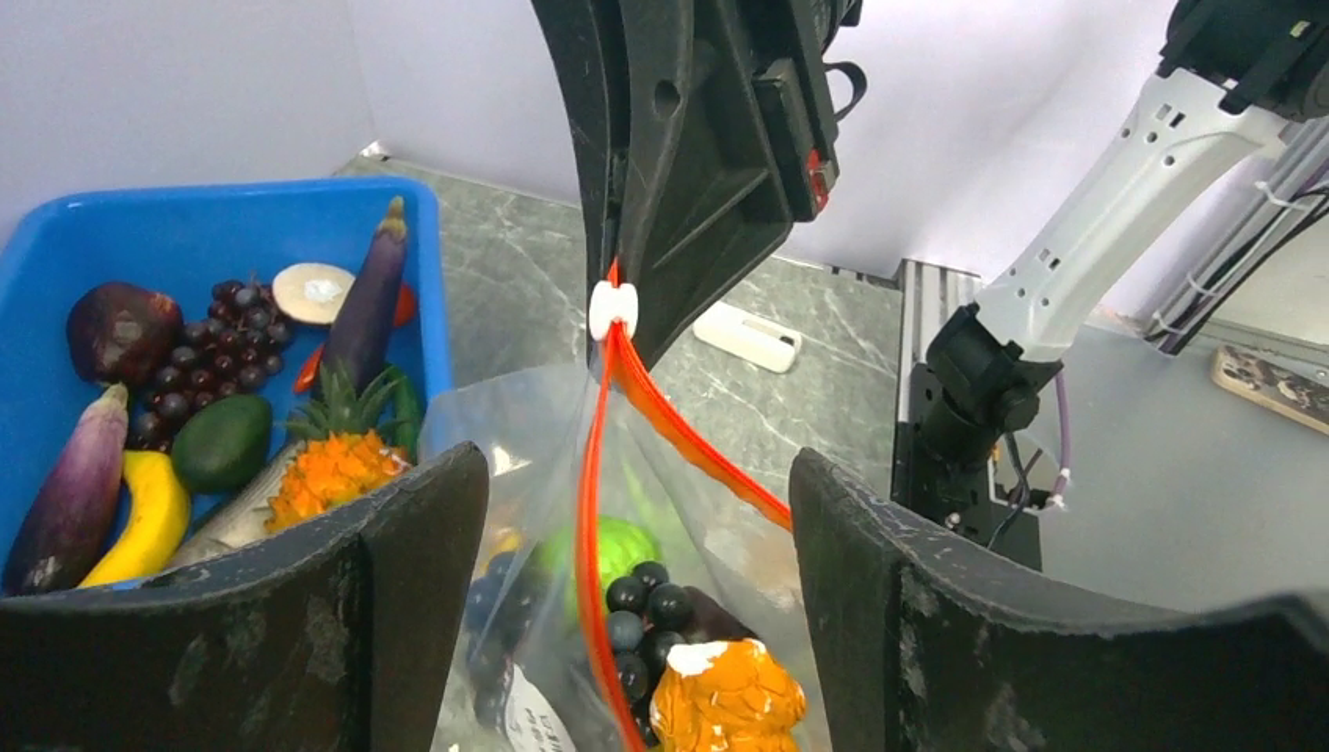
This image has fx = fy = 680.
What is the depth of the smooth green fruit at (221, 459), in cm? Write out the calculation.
Physical size: about 7.0 cm
Opposite edges: (221, 400), (221, 492)
Size in the image = 492 - 400 = 92 px
Distance from the camera = focal length * physical size / size in the image = 680 * 7.0 / 92 = 51.7 cm
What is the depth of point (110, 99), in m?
0.560
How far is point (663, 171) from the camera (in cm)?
18.0
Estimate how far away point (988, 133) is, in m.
0.696
